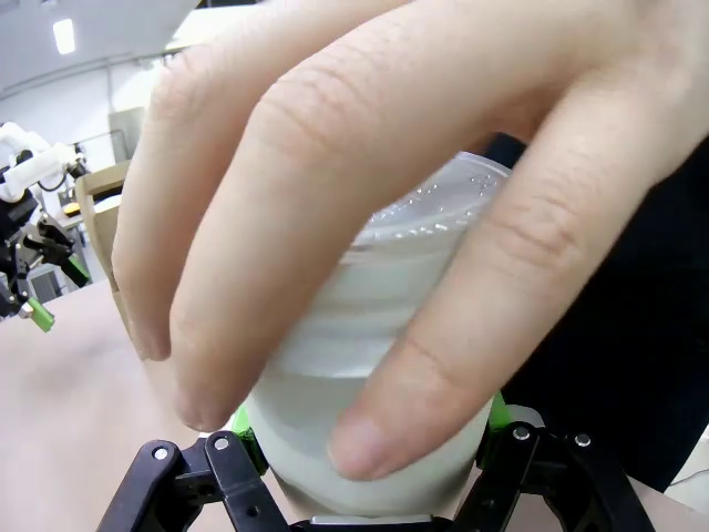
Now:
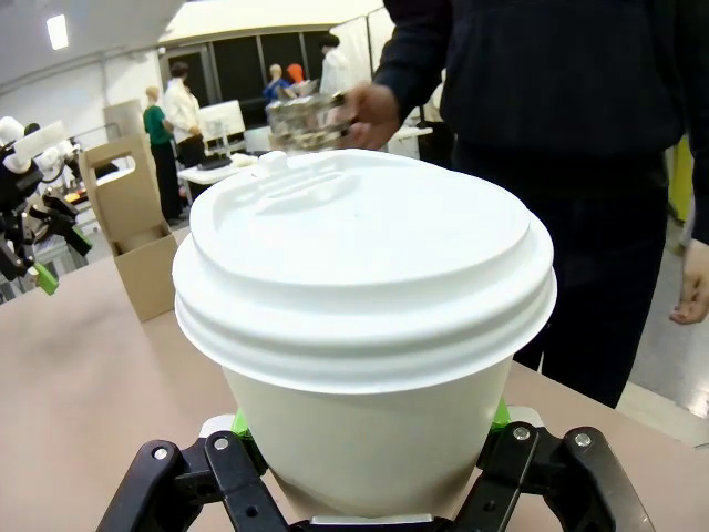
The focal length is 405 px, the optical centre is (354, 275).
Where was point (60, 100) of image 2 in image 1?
[65, 105]
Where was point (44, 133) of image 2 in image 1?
[37, 162]
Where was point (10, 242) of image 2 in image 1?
[3, 274]
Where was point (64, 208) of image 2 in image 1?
[61, 237]
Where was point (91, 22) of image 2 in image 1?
[98, 28]
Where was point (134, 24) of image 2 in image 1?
[141, 31]
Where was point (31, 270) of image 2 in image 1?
[25, 307]
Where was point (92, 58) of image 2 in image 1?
[98, 63]
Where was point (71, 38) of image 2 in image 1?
[78, 43]
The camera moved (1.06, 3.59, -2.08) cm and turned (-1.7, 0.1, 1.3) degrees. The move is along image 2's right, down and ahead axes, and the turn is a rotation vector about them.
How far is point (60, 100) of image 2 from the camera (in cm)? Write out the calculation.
Match in image 1: (65, 105)
Lens distortion: too large to triangulate
Depth: about 439.5 cm
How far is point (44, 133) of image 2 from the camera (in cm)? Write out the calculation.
Match in image 1: (37, 162)
Lens distortion: too large to triangulate
Depth: about 31.7 cm
